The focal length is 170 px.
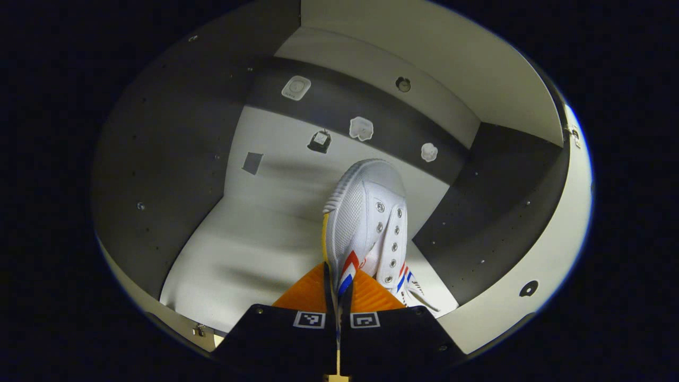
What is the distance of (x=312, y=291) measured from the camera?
8.9 cm

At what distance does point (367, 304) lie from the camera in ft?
0.261

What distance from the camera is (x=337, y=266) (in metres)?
0.118

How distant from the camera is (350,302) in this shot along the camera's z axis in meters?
0.082
